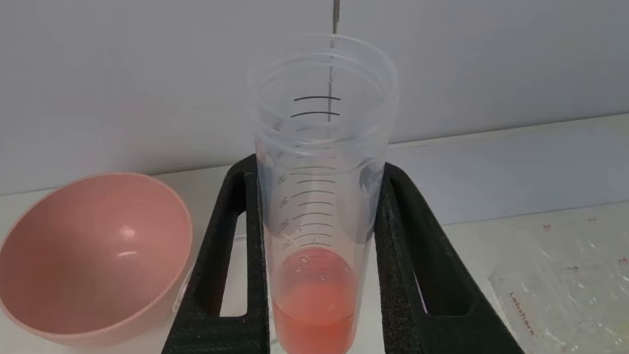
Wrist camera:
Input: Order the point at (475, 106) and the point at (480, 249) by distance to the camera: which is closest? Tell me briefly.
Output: The point at (480, 249) is closest.
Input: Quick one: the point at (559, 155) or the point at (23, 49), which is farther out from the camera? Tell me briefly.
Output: The point at (559, 155), it's more distant.
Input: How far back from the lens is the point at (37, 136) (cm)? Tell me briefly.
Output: 42.4 cm, roughly.
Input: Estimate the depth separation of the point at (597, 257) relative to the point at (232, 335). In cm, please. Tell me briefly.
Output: Roughly 30.8 cm.
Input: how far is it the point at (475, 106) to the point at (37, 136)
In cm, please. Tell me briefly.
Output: About 44.4 cm.
